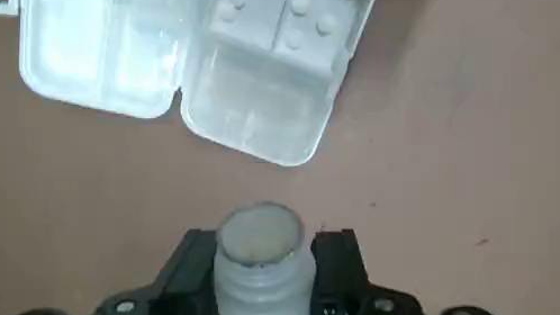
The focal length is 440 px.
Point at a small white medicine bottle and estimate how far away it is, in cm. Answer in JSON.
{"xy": [259, 284], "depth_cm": 11.0}
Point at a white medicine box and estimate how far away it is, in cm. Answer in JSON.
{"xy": [269, 54], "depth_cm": 21.2}
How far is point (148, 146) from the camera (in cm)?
26.0
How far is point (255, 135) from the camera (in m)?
0.230
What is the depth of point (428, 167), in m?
0.258
